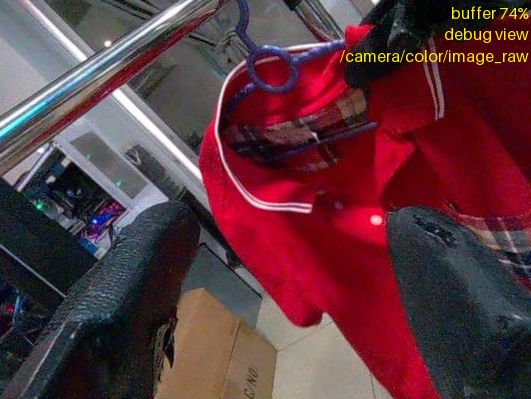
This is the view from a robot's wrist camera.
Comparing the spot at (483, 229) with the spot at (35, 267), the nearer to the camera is the spot at (483, 229).
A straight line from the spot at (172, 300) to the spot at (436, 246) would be 2.3 in long.
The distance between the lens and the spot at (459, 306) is 2.7 in.
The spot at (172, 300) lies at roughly 3.3 in from the camera.
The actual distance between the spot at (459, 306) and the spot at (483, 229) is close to 10.8 in.
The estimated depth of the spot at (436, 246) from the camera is 3.0 in.
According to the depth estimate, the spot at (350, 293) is 16.7 in from the camera.
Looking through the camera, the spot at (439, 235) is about 3.1 in away.
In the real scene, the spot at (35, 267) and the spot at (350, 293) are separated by 32.5 in, point to point.
